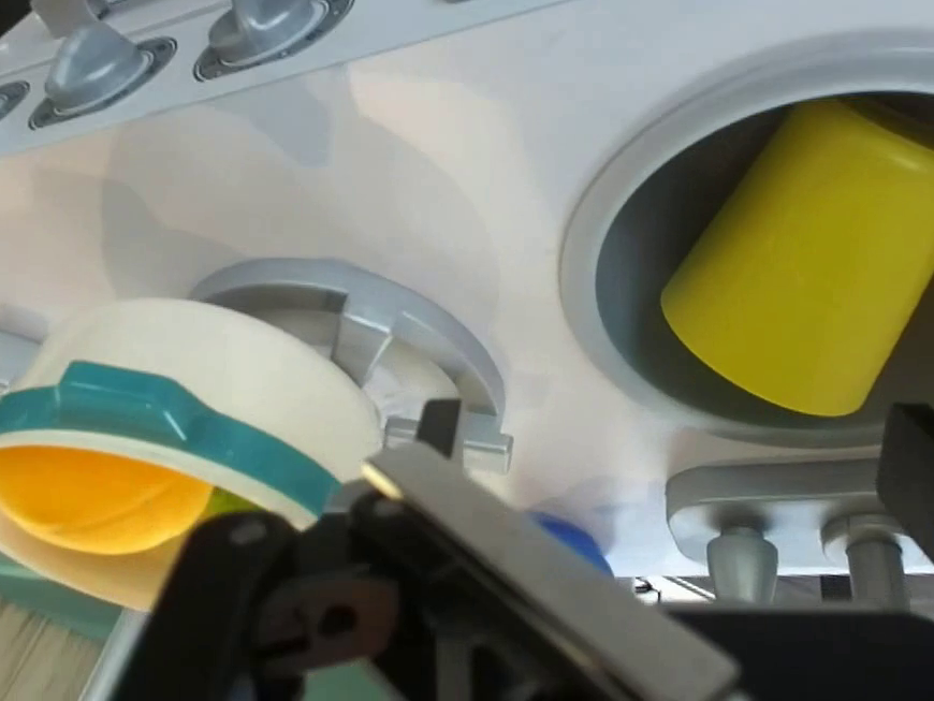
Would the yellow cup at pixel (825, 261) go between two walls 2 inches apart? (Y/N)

N

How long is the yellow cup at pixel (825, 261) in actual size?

At its longest, the yellow cup at pixel (825, 261) measures roughly 4 inches.

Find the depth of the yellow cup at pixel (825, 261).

Seen from the camera, the yellow cup at pixel (825, 261) lies at a depth of 9 inches.

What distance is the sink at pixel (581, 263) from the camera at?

Relative to the camera, the sink at pixel (581, 263) sits at a depth of 10 inches.

